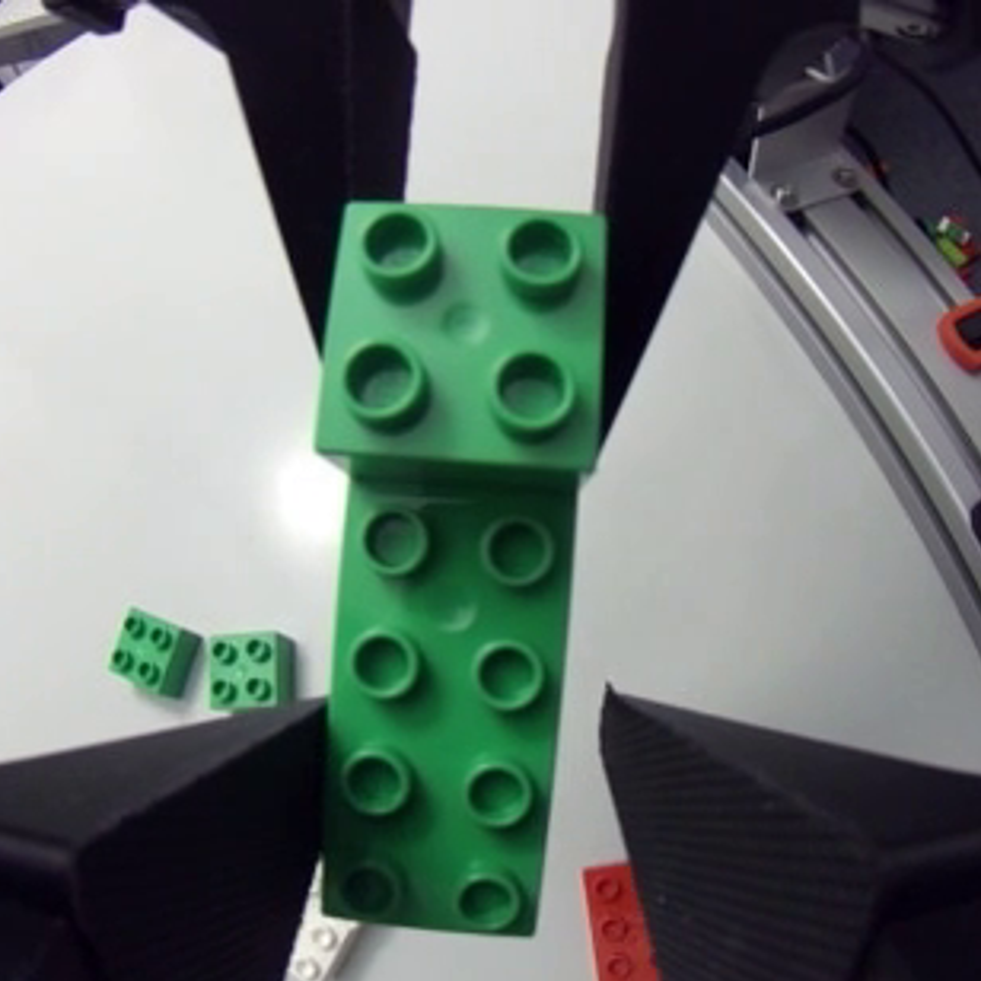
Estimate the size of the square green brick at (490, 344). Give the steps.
Physical size ≈ 3.2 cm
Edge pixels: (327, 337), (601, 350)
Size in pixels = √((601 - 327)² + (350 - 337)²) = 274 px
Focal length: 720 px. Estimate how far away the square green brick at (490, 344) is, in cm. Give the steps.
Depth = focal length · physical size / size in pixels = 720 · 3.2 / 274 = 8.4 cm
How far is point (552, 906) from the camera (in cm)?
24.7
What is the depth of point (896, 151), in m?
1.192
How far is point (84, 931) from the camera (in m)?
0.037
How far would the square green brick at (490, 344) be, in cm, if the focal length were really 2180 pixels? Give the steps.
Depth = focal length · physical size / size in pixels = 2180 · 3.2 / 274 = 25.5 cm
